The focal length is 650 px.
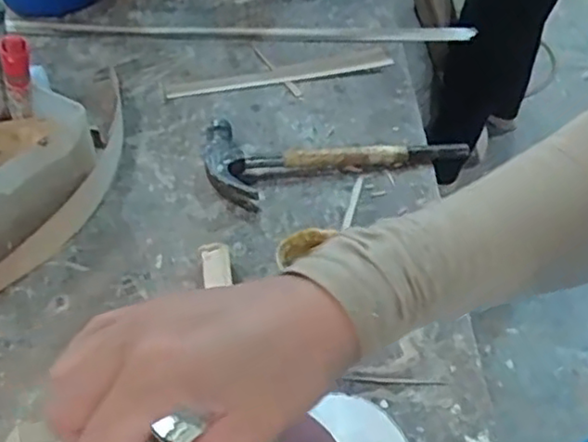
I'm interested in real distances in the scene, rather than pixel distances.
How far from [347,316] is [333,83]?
0.463 metres

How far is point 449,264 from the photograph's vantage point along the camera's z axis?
0.910 ft

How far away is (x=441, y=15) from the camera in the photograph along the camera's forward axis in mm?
1545

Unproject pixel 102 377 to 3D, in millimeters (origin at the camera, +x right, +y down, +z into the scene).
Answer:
(-70, 57, 237)

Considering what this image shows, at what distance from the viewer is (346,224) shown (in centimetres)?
55.1

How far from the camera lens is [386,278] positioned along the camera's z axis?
10.37 inches

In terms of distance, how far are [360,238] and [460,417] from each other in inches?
8.18

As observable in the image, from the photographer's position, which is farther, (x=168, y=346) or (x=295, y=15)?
(x=295, y=15)

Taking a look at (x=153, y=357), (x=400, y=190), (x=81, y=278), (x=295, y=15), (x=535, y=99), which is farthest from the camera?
(x=535, y=99)

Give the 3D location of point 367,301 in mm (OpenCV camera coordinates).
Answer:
(29, 32, 256)

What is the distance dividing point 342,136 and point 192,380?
0.428 metres

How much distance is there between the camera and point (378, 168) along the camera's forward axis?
586 millimetres

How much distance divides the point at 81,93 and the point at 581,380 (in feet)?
3.843

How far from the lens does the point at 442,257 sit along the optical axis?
27.7cm

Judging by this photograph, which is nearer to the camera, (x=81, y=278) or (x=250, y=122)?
(x=81, y=278)

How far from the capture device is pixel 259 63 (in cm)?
70.2

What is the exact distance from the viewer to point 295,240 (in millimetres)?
477

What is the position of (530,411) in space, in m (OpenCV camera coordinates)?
(0.481, 0.387, 1.291)

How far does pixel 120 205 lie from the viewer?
0.561 m

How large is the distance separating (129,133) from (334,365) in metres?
0.436

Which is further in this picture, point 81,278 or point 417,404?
point 81,278

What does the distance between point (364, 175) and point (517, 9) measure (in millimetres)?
983

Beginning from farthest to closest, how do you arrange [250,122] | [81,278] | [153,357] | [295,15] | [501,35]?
1. [501,35]
2. [295,15]
3. [250,122]
4. [81,278]
5. [153,357]
